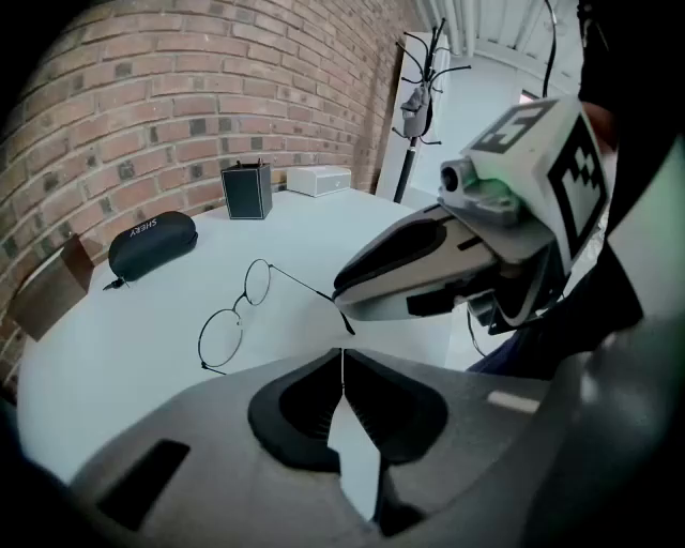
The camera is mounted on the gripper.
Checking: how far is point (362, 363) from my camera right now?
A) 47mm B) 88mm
B
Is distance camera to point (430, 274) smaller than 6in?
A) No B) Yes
B
